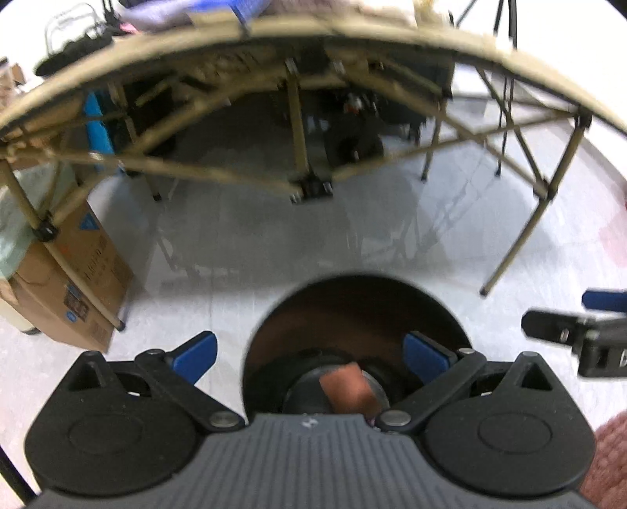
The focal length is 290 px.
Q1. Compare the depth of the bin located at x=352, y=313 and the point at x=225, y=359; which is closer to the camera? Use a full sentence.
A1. Of the bin located at x=352, y=313 and the point at x=225, y=359, the shallower in depth is the bin located at x=352, y=313.

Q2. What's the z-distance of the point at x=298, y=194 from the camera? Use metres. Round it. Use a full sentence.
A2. From the viewpoint of this photo, the point at x=298, y=194 is 0.32m away.

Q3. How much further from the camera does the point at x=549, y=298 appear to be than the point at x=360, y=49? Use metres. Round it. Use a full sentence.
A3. Behind the point at x=360, y=49, at a greater camera distance, sits the point at x=549, y=298, by 0.45m.

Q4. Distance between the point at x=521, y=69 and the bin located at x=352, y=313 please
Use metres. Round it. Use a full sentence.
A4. Measured in 3D, the distance from the point at x=521, y=69 to the bin located at x=352, y=313 is 0.32m.

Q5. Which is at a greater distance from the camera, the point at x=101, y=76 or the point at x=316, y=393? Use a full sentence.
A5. Of the two, the point at x=101, y=76 and the point at x=316, y=393, the farther is the point at x=316, y=393.

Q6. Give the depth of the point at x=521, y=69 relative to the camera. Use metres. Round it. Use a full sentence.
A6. The point at x=521, y=69 has a depth from the camera of 0.14m.

